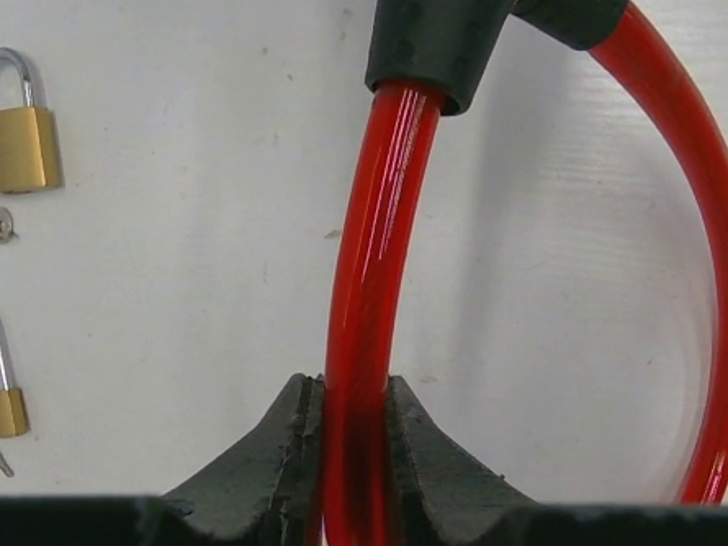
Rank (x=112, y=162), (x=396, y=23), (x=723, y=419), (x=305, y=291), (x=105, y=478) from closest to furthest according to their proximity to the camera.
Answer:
(x=396, y=23)
(x=723, y=419)
(x=305, y=291)
(x=112, y=162)
(x=105, y=478)

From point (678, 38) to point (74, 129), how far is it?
0.887ft

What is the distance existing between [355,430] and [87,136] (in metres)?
0.261

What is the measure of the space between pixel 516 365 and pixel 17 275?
0.266 m

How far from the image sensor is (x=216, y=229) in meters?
0.299

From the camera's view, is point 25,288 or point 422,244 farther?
point 25,288

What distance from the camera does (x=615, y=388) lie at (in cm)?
24.5

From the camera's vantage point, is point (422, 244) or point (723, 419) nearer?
point (723, 419)

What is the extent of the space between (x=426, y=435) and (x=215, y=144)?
0.737 ft

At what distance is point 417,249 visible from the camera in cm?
26.7

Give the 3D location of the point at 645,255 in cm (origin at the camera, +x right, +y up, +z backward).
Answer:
(10.4, 0.6, -23.8)

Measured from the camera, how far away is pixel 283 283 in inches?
11.39

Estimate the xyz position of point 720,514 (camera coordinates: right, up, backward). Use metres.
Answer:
(0.019, -0.013, -0.033)

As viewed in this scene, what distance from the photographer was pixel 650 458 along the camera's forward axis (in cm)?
24.3

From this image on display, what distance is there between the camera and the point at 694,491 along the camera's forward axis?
0.228 m

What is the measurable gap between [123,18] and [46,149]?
0.244ft

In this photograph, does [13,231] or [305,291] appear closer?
[305,291]

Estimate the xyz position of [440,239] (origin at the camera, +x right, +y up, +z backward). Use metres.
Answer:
(0.031, 0.013, -0.263)

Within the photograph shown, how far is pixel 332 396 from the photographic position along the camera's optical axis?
0.119 metres

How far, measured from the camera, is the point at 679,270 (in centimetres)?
23.4

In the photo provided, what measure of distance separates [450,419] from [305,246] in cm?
9.8

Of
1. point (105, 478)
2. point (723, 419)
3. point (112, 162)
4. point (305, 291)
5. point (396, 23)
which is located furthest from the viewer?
point (105, 478)

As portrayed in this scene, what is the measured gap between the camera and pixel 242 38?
28.5 cm
